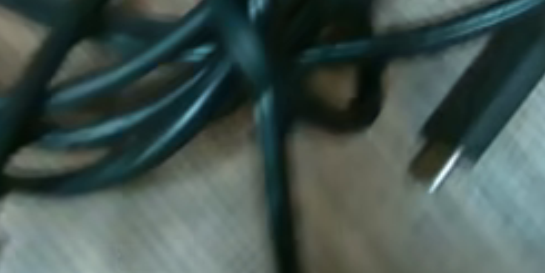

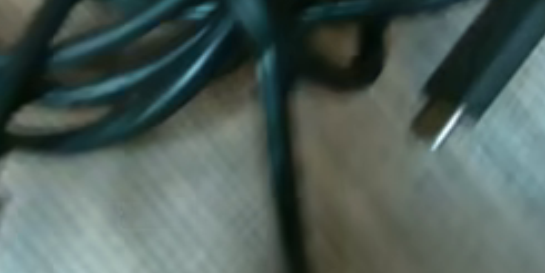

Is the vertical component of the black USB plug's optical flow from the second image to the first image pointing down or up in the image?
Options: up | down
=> down
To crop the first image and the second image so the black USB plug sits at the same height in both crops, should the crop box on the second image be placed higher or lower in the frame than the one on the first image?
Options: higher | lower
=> higher
